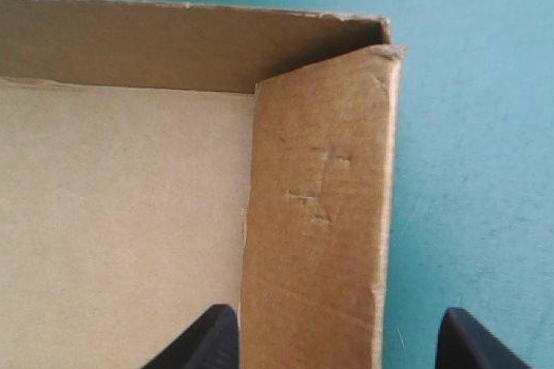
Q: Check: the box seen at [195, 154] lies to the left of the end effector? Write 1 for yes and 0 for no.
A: 1
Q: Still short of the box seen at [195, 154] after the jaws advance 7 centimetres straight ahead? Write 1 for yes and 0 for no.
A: 1
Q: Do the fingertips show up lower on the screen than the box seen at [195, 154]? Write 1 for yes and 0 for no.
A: 1
